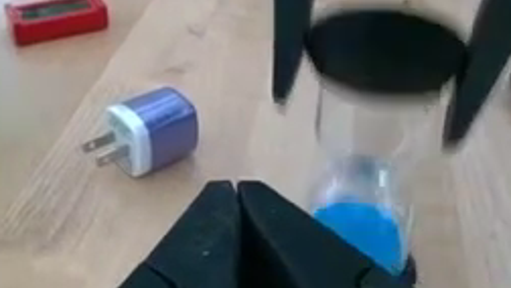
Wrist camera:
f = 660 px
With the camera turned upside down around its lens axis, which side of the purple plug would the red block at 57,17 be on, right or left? right
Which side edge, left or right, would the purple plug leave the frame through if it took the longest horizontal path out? right
